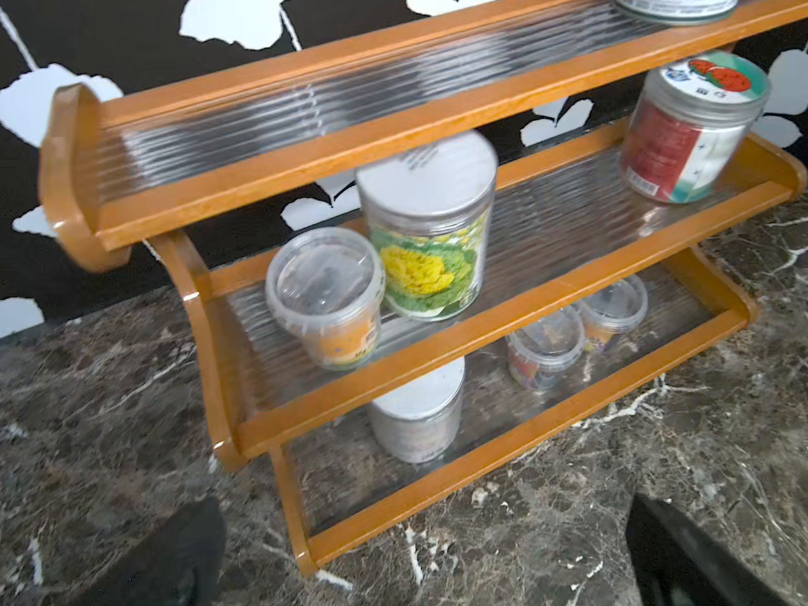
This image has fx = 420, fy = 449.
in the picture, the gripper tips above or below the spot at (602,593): above
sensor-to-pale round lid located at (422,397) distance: 31 centimetres
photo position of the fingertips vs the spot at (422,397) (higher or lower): lower
